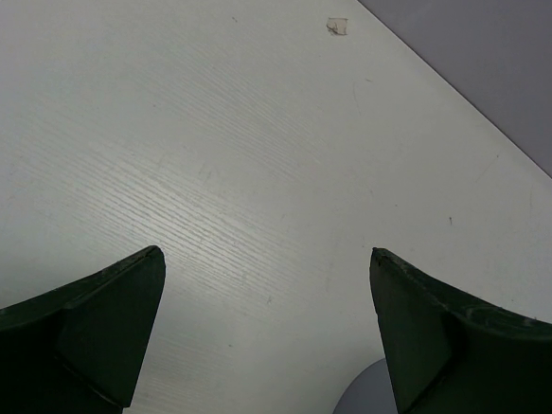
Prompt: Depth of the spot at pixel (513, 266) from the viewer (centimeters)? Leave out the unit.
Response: 49.6

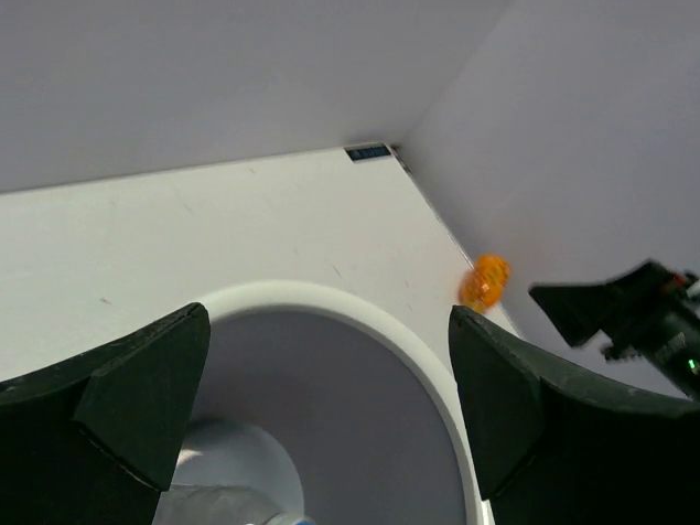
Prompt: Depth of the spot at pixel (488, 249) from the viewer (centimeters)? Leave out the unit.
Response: 84.6

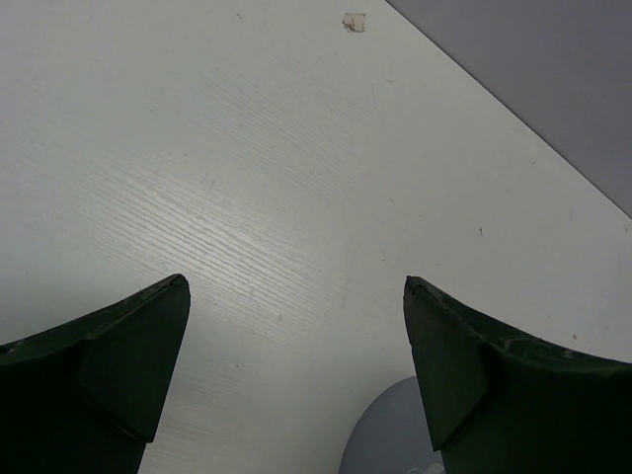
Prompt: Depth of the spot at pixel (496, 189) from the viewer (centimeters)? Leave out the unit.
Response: 45.8

